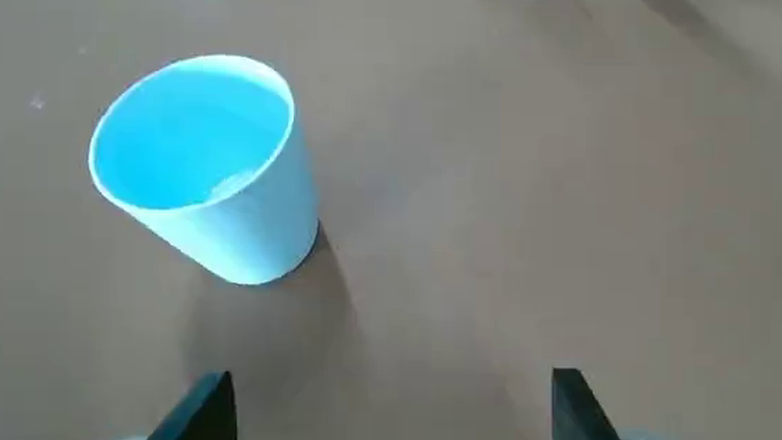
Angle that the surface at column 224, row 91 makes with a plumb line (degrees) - 4°
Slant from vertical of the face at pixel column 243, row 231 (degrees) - 8°
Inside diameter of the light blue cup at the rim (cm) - 7.0 centimetres
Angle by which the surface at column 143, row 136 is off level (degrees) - 84°
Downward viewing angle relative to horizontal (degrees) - 58°
